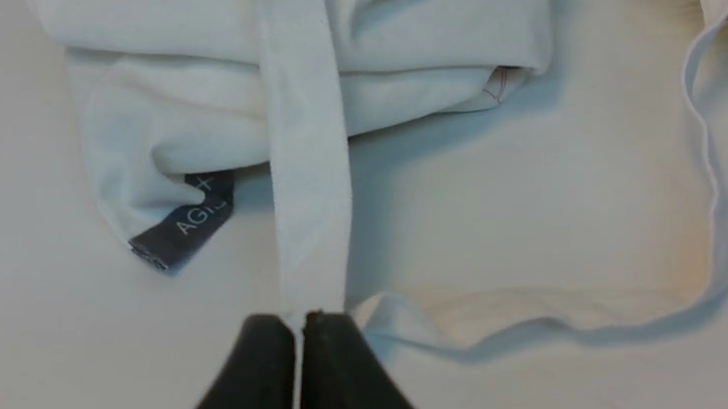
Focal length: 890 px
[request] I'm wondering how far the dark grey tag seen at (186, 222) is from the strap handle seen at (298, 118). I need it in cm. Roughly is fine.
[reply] 6
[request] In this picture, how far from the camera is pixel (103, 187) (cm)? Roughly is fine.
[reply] 31
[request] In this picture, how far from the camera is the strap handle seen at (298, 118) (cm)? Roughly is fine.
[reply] 29
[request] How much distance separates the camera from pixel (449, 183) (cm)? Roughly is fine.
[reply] 34
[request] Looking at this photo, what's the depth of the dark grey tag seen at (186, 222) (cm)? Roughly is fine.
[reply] 32
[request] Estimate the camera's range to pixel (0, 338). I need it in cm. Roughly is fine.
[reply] 29
